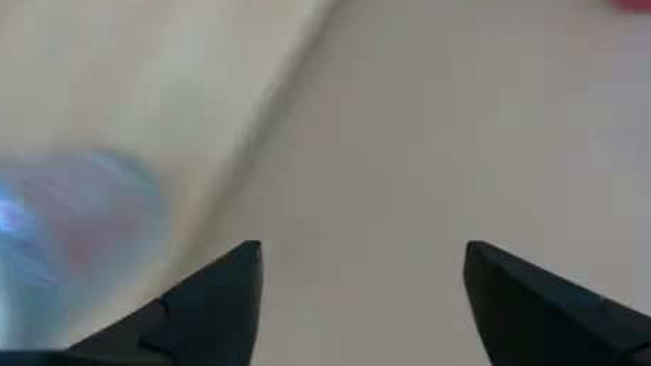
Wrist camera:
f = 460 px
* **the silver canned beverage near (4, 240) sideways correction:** Left: 155 millimeters
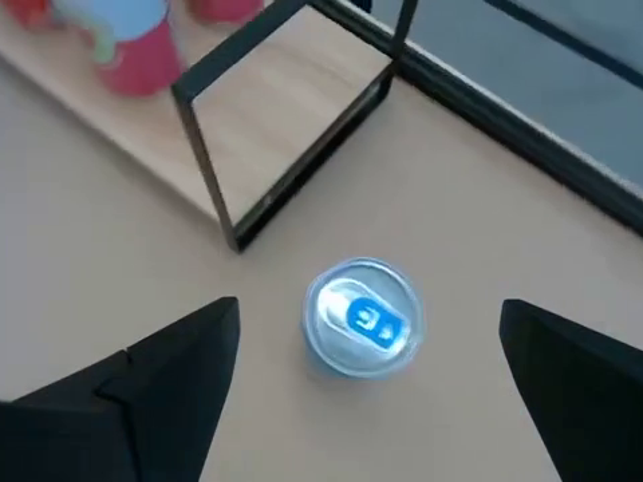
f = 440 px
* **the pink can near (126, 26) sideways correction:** Left: 135 millimeters
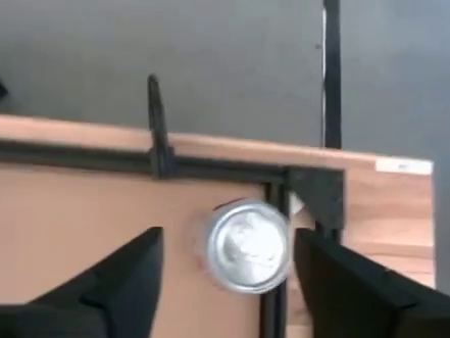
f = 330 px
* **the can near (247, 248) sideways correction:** Right: 23 millimeters
